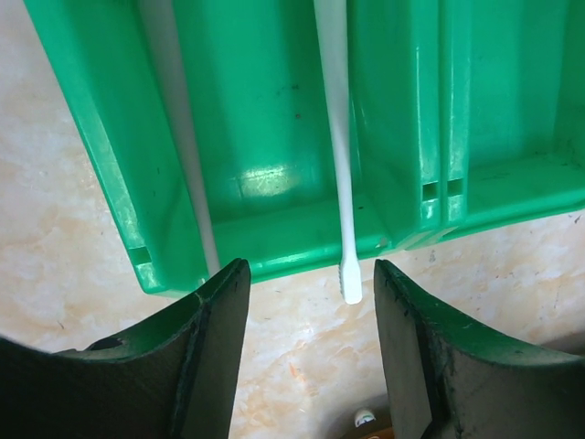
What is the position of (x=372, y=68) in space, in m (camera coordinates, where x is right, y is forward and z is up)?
(0.034, 0.165, 0.064)

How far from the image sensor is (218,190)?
21.9cm

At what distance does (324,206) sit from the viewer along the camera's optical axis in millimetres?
224

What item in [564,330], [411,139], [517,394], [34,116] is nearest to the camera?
[517,394]

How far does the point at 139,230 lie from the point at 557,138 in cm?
23.4

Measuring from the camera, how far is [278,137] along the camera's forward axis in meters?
0.212

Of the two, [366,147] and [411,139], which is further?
[366,147]

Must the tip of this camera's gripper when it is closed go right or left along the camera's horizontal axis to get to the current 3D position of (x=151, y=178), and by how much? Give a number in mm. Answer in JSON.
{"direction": "left", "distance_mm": 61}

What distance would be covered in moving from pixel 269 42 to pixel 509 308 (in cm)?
25.5

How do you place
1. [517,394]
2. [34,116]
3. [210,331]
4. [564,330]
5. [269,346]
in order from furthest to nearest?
[564,330], [269,346], [34,116], [210,331], [517,394]

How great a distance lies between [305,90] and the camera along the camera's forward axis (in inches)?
7.97

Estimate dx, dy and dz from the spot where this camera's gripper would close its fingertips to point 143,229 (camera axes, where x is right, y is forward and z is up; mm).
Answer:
(-60, -5, 16)

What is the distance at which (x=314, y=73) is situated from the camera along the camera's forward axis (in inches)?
7.86

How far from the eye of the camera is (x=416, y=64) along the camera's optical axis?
0.427 ft

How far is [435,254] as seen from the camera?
0.856 ft

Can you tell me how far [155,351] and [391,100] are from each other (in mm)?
126

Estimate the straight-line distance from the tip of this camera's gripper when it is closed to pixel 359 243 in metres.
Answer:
0.055

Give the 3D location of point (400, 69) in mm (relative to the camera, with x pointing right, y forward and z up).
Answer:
(39, 138, 53)

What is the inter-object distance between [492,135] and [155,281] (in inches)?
7.78

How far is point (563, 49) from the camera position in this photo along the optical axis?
20.8 centimetres

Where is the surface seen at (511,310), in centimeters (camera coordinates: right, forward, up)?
(16.8, 29.3, -7.0)

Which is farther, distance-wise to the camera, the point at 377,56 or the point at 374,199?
the point at 374,199

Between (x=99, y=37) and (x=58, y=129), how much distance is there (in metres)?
0.086

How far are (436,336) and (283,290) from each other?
7.28 inches

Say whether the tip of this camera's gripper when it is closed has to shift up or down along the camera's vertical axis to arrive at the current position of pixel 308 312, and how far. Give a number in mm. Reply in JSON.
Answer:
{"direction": "down", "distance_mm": 44}

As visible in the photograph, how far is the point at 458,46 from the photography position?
127 millimetres

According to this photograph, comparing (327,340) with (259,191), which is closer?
(259,191)
